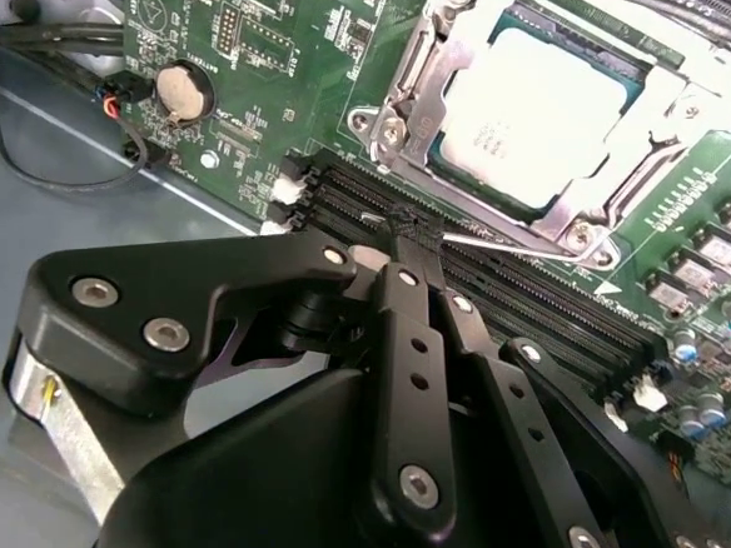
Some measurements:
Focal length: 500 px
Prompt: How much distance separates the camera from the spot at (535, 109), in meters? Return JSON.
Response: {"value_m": 0.140}

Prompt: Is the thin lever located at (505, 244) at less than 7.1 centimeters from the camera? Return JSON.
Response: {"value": false}

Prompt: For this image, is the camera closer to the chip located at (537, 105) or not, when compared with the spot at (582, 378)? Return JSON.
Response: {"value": true}

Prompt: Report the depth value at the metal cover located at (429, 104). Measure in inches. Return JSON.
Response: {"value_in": 5.9}

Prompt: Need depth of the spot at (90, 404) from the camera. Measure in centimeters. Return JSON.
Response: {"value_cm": 6.8}

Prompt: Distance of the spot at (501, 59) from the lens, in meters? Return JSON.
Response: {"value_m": 0.136}

